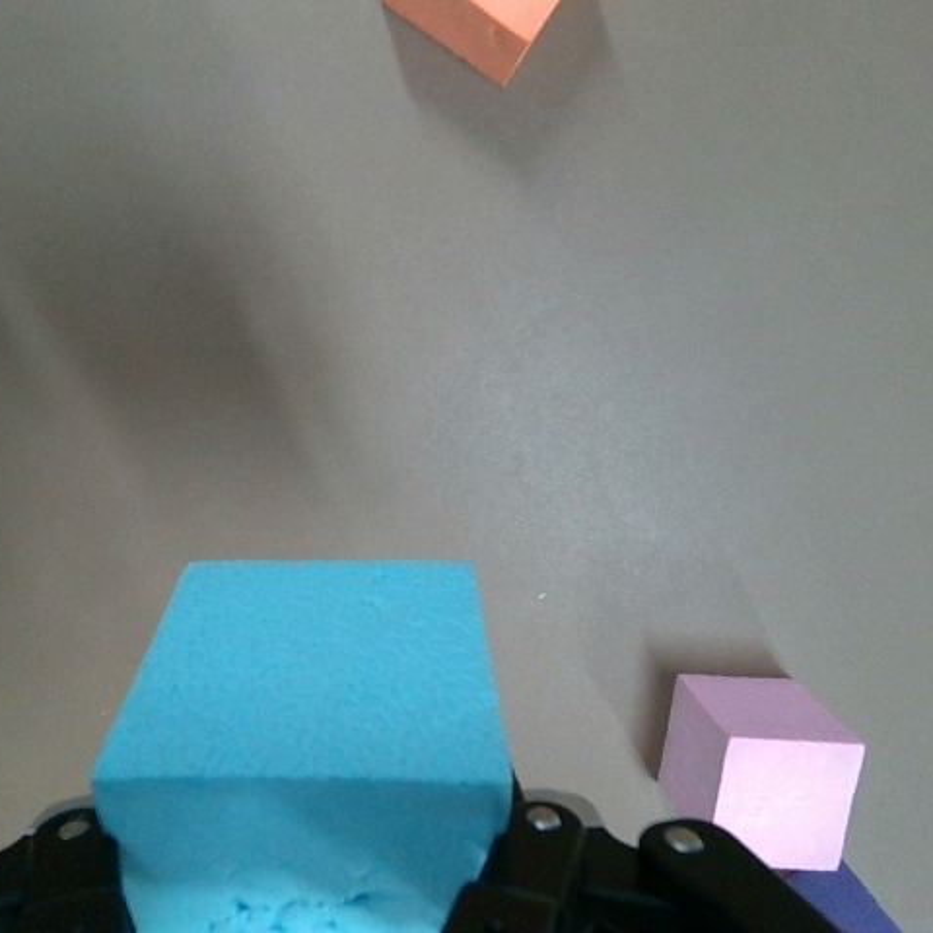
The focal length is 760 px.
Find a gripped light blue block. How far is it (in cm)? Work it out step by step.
Pixel: (304, 772)
Opposite edges: (103, 747), (506, 747)
Size in pixels = 506 - 103 = 403 px
Real size ~ 5.9 cm
Distance from the camera = focal length * real size / size in pixels = 760 * 5.9 / 403 = 11.1 cm
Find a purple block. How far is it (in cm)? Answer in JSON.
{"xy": [760, 762], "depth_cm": 31.9}
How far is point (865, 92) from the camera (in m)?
0.314
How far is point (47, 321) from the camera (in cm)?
33.5
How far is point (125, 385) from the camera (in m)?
0.341
